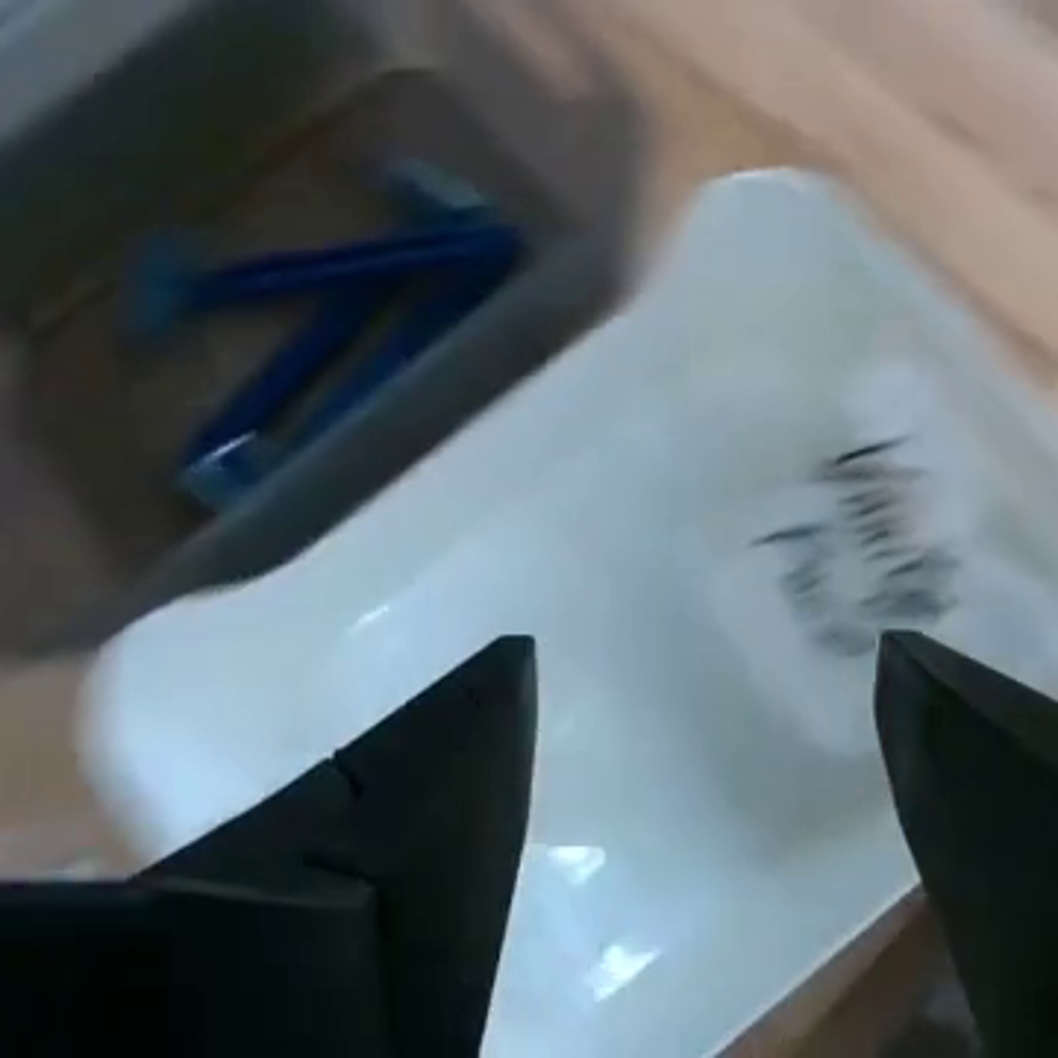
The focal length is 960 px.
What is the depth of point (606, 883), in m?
0.257
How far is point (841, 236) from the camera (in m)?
0.212
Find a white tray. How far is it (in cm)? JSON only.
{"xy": [715, 865], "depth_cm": 25.5}
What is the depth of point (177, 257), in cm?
29.5
